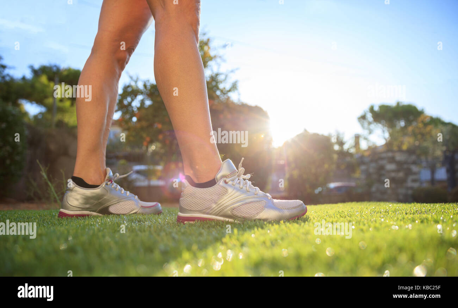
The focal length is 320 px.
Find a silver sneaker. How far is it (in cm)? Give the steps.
Location: (234, 200)
Opposite edges: (181, 196), (306, 207)
Span in pixels = sqrt((306 - 181)^2 + (207 - 196)^2) = 125 px
Physical span: about 26.1 cm
Distance = focal length * physical span / span in pixels = 320 * 26.1 / 125 = 66.8 cm
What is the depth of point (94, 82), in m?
0.827
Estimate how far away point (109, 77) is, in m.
0.859
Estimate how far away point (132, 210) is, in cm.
89.7
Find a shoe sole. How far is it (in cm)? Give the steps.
Location: (214, 218)
Opposite edges: (176, 219), (306, 212)
Span in pixels = sqrt((306 - 176)^2 + (219 - 212)^2) = 130 px
Physical span: about 27.1 cm
Distance = focal length * physical span / span in pixels = 320 * 27.1 / 130 = 66.7 cm
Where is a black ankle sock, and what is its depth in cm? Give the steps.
Location: (200, 184)
Opposite edges: (186, 180), (215, 184)
Span in pixels = sqrt((215 - 186)^2 + (184 - 180)^2) = 29 px
Physical span: about 6.2 cm
Distance = focal length * physical span / span in pixels = 320 * 6.2 / 29 = 68.4 cm
